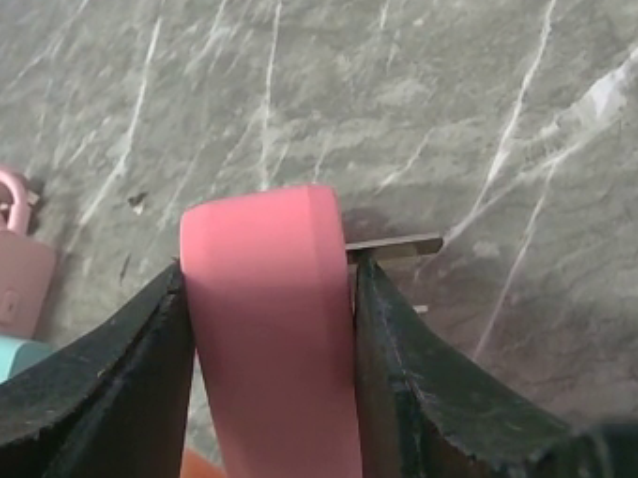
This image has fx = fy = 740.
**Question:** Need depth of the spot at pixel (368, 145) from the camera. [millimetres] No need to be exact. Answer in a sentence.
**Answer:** From where the picture was taken, the spot at pixel (368, 145) is about 271 mm away.

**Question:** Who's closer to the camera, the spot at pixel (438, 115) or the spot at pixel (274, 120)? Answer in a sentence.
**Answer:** From the camera's viewpoint, the closer of the spot at pixel (438, 115) and the spot at pixel (274, 120) is the spot at pixel (438, 115).

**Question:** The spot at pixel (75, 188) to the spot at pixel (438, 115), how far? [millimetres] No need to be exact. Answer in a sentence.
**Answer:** The straight-line distance between the spot at pixel (75, 188) and the spot at pixel (438, 115) is 252 mm.

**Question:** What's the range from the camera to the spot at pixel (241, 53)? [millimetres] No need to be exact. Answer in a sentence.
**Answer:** The camera sees the spot at pixel (241, 53) at a depth of 352 mm.

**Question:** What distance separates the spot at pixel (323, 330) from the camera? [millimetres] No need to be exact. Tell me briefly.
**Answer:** The depth of the spot at pixel (323, 330) is 137 mm.

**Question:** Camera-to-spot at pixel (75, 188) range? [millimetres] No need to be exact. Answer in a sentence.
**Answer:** Seen from the camera, the spot at pixel (75, 188) lies at a depth of 426 mm.

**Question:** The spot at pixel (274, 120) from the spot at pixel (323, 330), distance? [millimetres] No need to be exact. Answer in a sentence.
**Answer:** The estimated distance from the spot at pixel (323, 330) to the spot at pixel (274, 120) is 191 mm.

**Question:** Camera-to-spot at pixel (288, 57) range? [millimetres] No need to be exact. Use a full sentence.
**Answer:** The distance from the camera to the spot at pixel (288, 57) comes out to 325 mm.

